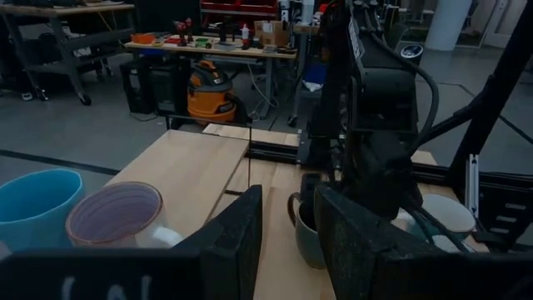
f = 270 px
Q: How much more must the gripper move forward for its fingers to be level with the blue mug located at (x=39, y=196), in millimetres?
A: 181
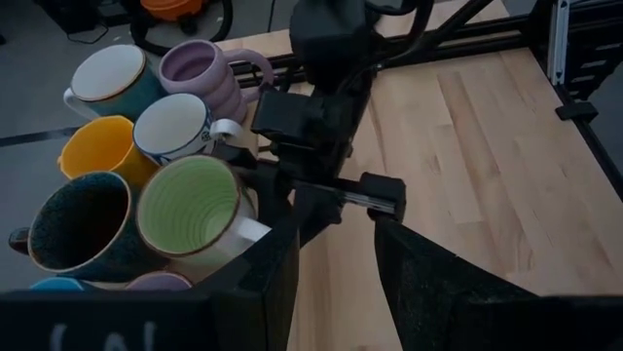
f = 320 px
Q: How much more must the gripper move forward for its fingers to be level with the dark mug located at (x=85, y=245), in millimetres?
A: 184
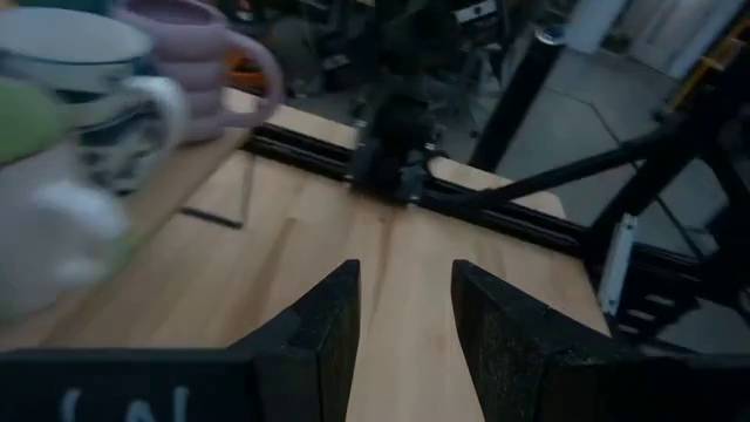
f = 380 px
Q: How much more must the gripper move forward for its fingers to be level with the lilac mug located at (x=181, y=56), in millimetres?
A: 216
